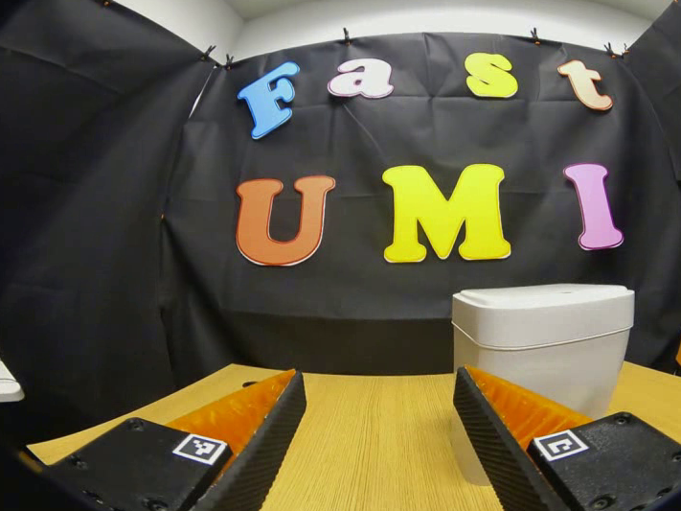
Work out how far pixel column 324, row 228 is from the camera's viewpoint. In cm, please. 84.5 centimetres
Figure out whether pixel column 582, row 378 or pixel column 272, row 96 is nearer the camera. pixel column 582, row 378
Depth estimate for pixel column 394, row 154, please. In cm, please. 83.6 centimetres
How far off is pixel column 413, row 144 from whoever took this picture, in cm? 82.6 centimetres
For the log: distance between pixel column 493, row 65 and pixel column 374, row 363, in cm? 118.4 centimetres
